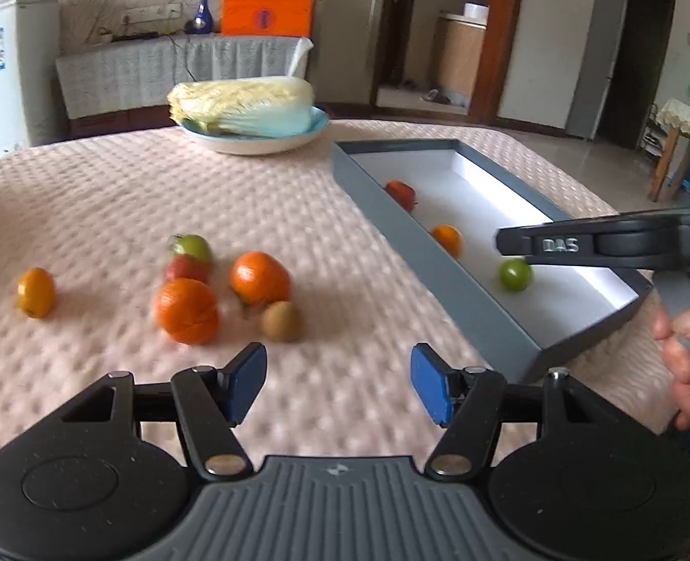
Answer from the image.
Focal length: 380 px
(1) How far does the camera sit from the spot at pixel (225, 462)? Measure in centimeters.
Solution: 6.2 centimetres.
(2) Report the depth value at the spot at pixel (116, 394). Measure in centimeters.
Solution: 7.7 centimetres.
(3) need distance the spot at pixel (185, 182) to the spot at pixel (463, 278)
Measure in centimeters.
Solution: 30.1 centimetres.
